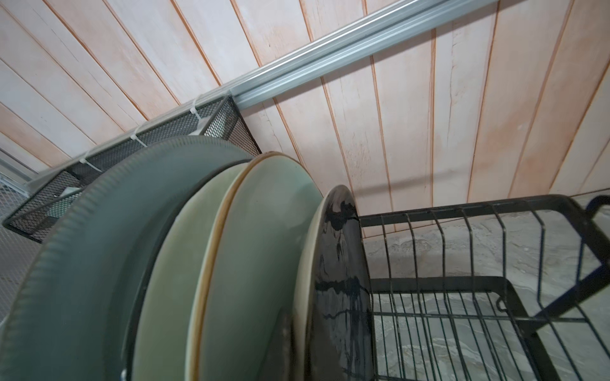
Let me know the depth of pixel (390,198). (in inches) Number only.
17.3

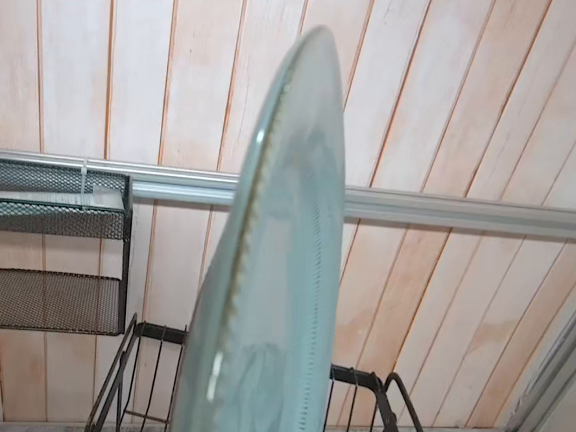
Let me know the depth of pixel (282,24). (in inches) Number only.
20.9

